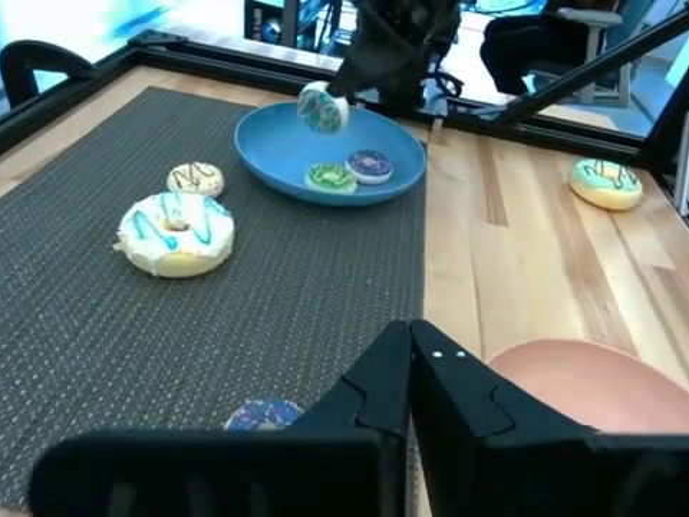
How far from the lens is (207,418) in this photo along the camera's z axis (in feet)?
0.894

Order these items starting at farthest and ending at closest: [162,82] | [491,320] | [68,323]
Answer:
[162,82]
[491,320]
[68,323]

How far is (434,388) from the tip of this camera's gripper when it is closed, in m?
0.031

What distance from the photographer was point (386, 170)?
493 millimetres

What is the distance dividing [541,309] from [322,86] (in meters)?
0.275

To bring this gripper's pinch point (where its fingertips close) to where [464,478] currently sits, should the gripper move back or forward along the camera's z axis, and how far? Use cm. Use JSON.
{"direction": "back", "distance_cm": 4.4}

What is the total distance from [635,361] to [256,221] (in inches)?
12.68

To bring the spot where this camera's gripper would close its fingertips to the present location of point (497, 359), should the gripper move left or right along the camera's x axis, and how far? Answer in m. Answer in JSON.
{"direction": "right", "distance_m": 0.086}

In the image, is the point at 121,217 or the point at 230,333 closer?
the point at 230,333

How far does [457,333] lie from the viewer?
353mm

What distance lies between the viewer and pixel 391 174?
1.621 ft

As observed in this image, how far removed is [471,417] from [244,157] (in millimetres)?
417

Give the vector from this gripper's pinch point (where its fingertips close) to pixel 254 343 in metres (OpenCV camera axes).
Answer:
(-0.076, 0.038, 0.210)

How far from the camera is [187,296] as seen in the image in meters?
0.344

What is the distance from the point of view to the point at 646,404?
309mm

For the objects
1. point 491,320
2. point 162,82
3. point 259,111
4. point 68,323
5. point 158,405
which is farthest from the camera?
point 162,82

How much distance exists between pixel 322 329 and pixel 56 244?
215 millimetres

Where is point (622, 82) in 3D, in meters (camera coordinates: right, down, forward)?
(1.433, -0.908, 2.317)

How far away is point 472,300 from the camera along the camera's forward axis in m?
0.385

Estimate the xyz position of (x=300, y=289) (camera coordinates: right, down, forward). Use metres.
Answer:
(-0.034, 0.024, 0.365)

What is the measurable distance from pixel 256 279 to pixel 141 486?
335mm

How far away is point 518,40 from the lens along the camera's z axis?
231.9 centimetres

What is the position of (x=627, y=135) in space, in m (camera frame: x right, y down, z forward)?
(0.433, -0.188, 0.686)

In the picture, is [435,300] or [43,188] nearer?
[435,300]

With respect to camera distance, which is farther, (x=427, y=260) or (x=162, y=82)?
(x=162, y=82)

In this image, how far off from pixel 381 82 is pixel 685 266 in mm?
375

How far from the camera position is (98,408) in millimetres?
269
